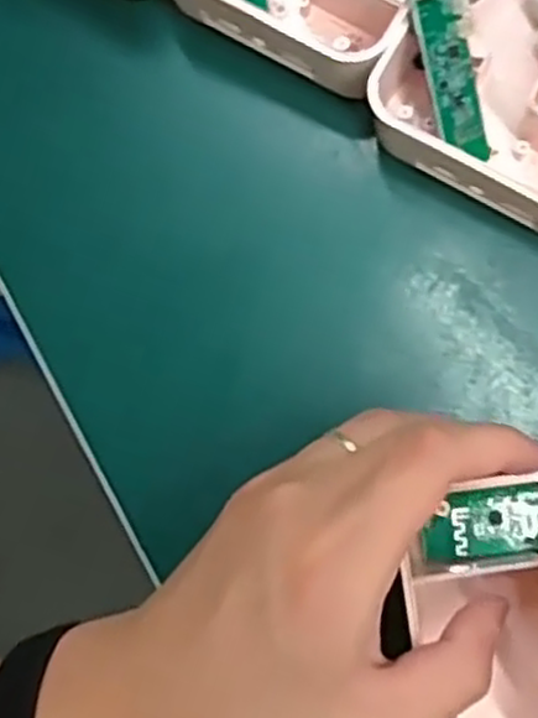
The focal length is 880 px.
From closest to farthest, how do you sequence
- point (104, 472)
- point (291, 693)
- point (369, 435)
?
point (291, 693), point (369, 435), point (104, 472)

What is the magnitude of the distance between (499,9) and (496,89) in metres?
0.031

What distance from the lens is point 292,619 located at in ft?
0.825

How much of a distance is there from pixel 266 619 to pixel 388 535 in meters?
0.041

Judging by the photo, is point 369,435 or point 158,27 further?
point 158,27

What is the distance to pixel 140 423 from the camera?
0.331 metres

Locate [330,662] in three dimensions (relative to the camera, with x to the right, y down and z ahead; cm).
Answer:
(1.8, 8.3, 25.1)

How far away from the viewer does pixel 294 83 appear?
1.099 ft

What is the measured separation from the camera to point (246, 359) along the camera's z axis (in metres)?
0.334

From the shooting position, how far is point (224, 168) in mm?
339

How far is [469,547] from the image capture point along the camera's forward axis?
11.62 inches

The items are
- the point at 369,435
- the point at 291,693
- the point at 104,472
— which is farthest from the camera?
the point at 104,472

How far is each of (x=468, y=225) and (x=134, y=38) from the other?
149mm

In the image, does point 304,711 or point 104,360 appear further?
point 104,360

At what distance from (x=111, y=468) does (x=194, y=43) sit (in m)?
0.165

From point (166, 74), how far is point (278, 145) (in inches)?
2.06

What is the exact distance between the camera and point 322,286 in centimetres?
33.4

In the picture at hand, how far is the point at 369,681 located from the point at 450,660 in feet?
0.084

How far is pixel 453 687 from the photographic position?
0.859 feet

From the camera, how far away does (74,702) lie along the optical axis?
0.922 feet

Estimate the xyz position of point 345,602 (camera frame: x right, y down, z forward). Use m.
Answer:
(0.022, 0.066, 0.249)

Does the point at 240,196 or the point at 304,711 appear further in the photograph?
the point at 240,196

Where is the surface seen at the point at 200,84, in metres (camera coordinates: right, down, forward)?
(-0.027, -0.107, 0.339)
